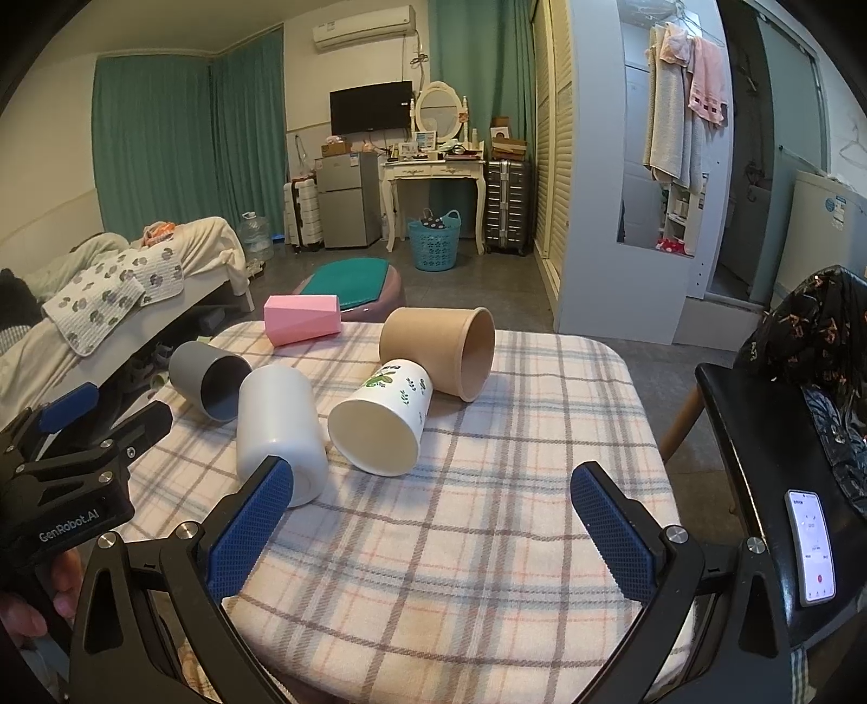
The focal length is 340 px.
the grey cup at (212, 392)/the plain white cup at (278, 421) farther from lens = The grey cup
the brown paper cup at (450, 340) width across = 73 millimetres
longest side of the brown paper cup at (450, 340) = 111 millimetres
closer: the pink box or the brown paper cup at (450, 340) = The brown paper cup
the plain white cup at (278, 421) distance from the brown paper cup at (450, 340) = 151 millimetres
